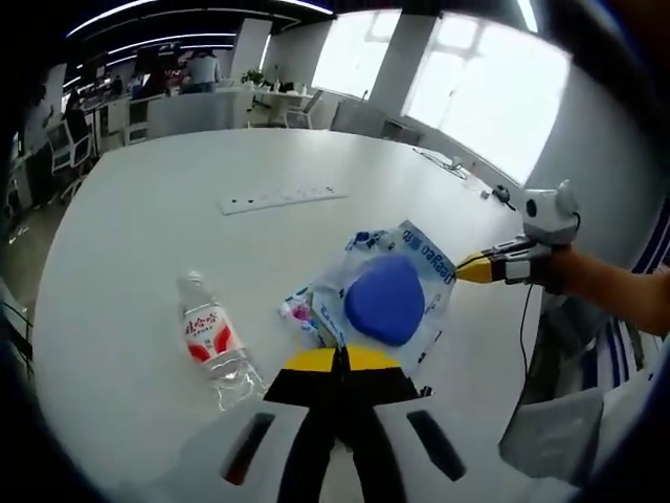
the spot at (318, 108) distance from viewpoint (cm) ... 330.6
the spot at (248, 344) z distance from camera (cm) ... 21.1
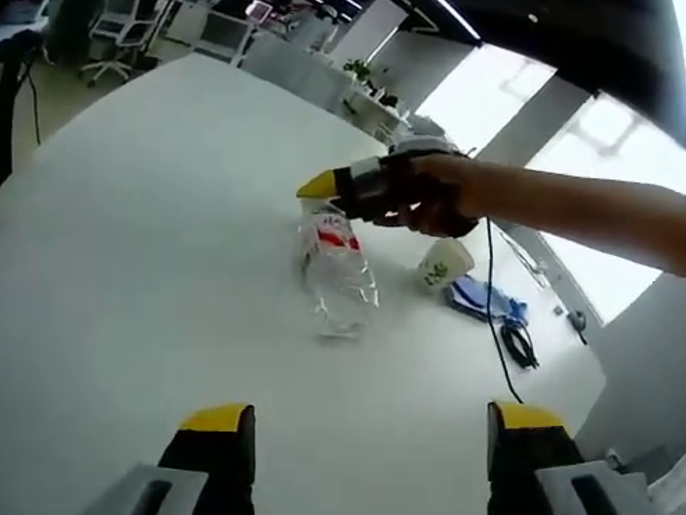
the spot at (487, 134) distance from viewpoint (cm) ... 313.2
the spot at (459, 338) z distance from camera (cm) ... 39.7
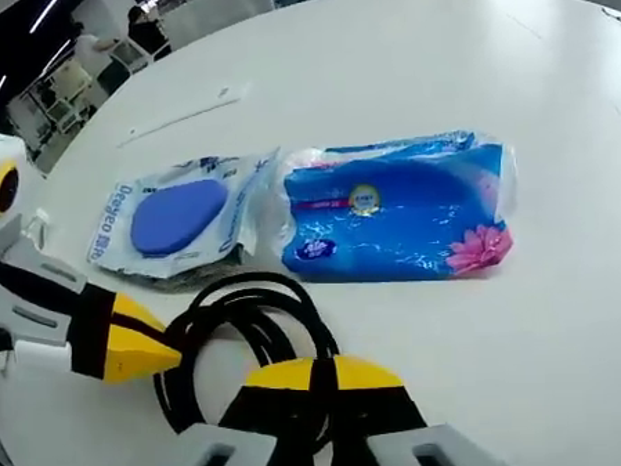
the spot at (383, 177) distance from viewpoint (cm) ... 16.6
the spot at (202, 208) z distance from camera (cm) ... 21.8
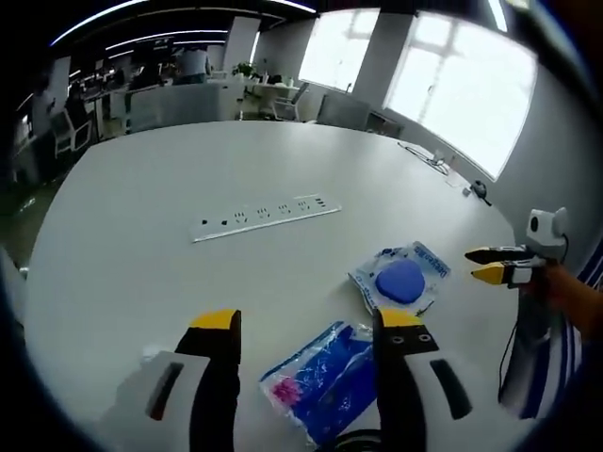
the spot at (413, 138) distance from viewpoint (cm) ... 202.8
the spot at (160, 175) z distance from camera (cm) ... 34.8
